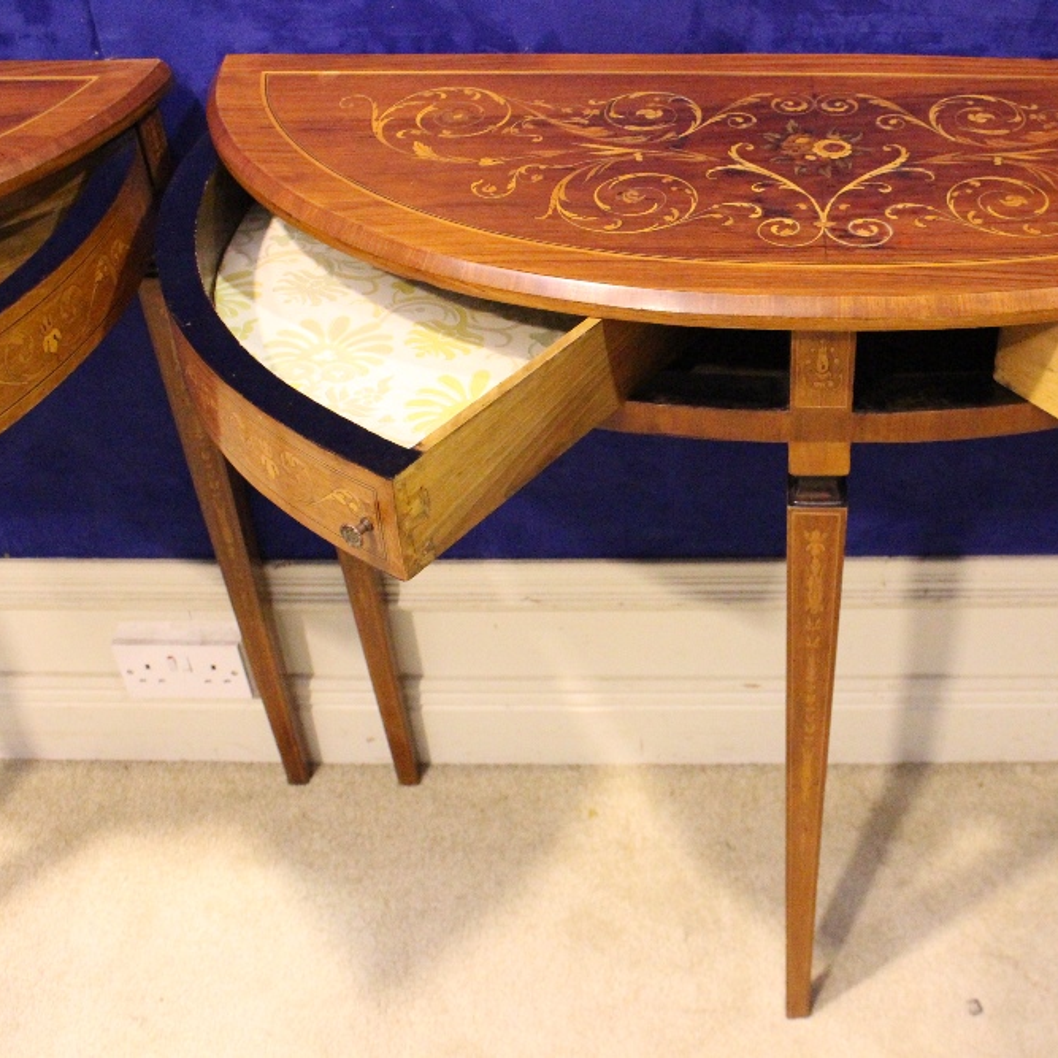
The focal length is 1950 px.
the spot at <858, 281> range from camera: 146 cm
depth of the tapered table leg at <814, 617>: 169 cm
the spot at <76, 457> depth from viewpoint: 210 cm
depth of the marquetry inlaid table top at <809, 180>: 160 cm
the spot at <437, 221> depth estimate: 153 cm
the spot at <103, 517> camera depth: 216 cm
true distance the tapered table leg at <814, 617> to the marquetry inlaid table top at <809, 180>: 37 cm
